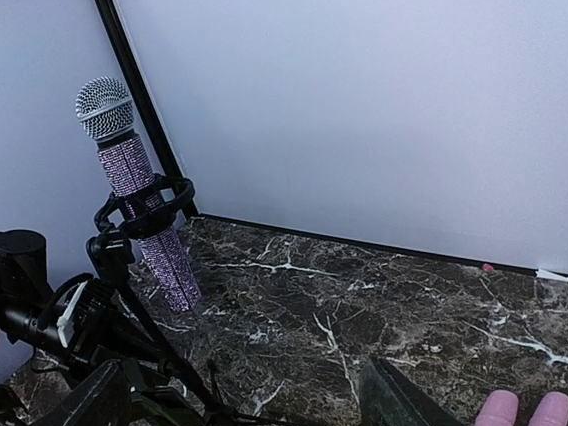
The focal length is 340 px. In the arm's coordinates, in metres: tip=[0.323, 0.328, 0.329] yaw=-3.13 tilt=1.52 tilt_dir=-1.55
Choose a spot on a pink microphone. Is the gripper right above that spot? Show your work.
Pink microphone: at (496, 418)
Going straight down, the gripper lands: below the image
Gap right in the image ≈ 0.188 m
Gap up in the image ≈ 0.048 m
Image right, in the arm's axes = (cos(yaw), sin(yaw)) = (cos(-3.13), sin(-3.13)) = (-1.000, -0.012)
Image up, in the arm's axes = (-sin(yaw), cos(yaw)) = (0.012, -1.000)
Move = gap right * image right + gap up * image up = 0.188 * (-1.000, -0.012) + 0.048 * (0.012, -1.000) = (-0.187, -0.050) m
Target = tip + move = (0.323, 0.328) + (-0.187, -0.050) = (0.136, 0.278) m
Length of the move = sqrt((-0.187)^2 + (-0.050)^2) = 0.194 m
Lined up (within 0.02 m)? 0.194 >= 0.02, so no
